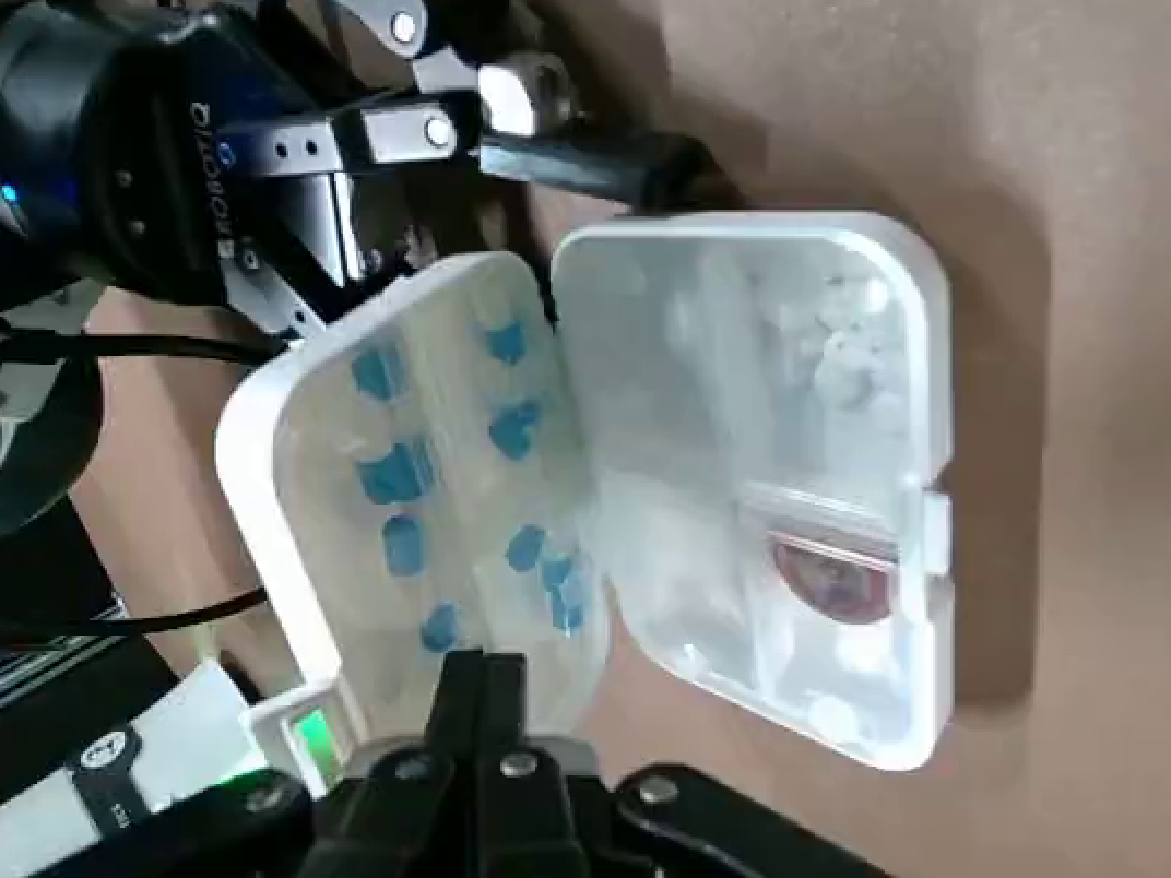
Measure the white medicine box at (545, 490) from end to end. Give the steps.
Actual span ≈ 11.9 cm
Edges: (226, 490), (933, 490)
Span in pixels = 933 - 226 = 707 px
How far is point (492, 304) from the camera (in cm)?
17.7
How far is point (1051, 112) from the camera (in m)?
0.114
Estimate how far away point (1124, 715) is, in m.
0.143
